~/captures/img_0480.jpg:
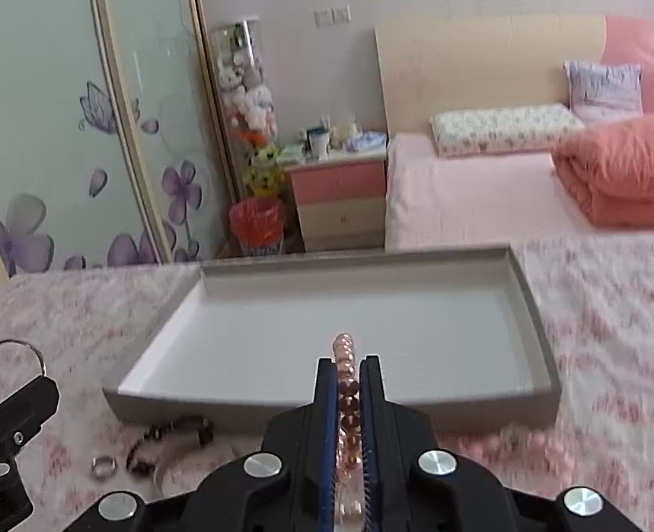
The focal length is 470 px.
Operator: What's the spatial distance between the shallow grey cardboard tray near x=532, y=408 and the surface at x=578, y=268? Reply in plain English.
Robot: They're about 227 mm apart.
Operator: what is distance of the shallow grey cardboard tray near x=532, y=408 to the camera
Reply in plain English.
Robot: Looks like 259 mm.
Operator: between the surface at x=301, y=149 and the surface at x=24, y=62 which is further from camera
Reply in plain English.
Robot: The surface at x=301, y=149 is further.
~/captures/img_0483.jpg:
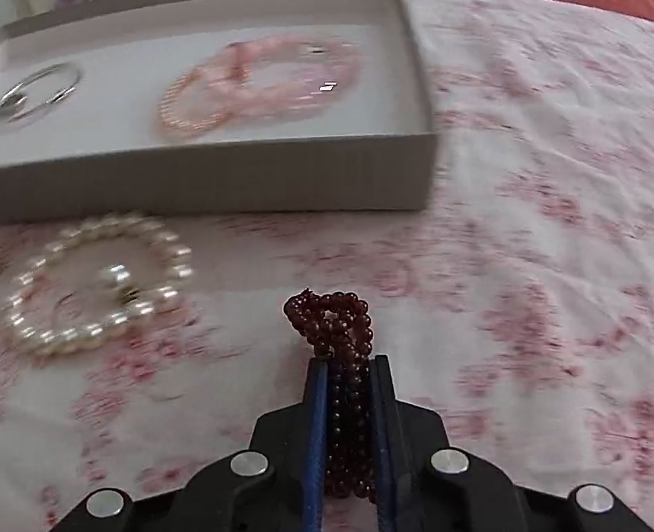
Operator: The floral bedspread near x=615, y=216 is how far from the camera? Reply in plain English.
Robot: 168 mm.
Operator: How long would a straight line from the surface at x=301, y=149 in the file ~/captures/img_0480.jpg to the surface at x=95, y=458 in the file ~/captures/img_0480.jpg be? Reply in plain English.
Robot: ~2036 mm
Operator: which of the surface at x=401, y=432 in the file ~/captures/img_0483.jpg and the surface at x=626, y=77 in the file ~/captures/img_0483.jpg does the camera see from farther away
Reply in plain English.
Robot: The surface at x=626, y=77 in the file ~/captures/img_0483.jpg is further.
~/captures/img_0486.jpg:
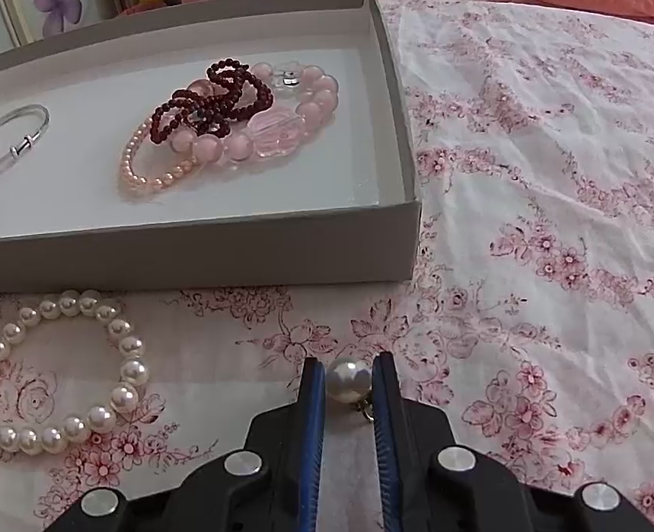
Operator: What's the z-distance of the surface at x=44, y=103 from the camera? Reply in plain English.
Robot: I'd estimate 266 mm.
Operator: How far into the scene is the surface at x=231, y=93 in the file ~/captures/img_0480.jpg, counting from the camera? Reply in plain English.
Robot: Maybe 2152 mm.
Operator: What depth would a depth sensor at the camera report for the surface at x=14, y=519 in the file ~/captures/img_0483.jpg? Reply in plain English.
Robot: Around 104 mm.
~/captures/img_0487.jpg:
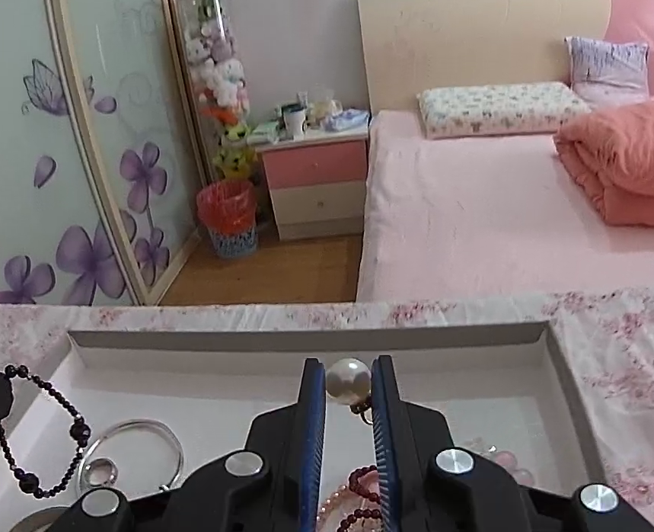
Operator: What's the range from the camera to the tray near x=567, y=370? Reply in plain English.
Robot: Roughly 213 mm.
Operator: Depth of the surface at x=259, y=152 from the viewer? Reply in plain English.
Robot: Roughly 1941 mm from the viewpoint.
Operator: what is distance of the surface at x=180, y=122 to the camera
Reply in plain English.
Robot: That's 2097 mm.
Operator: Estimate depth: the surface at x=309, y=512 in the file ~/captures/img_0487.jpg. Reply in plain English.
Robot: Approximately 72 mm.
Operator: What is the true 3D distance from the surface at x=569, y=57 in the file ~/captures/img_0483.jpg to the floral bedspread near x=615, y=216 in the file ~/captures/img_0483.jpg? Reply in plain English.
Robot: That's roughly 156 mm.
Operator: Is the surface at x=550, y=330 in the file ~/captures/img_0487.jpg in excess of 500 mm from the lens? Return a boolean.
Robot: False
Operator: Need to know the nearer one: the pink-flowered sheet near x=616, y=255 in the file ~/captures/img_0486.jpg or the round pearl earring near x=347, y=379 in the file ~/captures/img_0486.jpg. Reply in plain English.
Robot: The round pearl earring sits closer.
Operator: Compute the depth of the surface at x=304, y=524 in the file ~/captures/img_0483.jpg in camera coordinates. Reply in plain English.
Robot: It's 64 mm away.
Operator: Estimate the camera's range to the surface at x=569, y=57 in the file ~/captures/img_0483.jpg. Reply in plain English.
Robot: Its depth is about 261 mm.
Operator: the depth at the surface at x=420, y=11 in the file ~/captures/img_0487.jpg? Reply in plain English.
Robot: That's 1795 mm.
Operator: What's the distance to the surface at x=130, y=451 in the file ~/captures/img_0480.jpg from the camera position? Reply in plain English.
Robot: 306 mm, roughly.
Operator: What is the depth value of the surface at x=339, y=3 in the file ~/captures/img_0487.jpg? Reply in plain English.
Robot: 1877 mm.
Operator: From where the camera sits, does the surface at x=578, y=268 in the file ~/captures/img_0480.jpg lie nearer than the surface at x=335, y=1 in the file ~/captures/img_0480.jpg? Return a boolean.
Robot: True
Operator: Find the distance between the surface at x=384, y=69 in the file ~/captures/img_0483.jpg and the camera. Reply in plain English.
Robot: Looks like 240 mm.
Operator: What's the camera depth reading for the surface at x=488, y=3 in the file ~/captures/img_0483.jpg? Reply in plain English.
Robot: Maybe 319 mm.
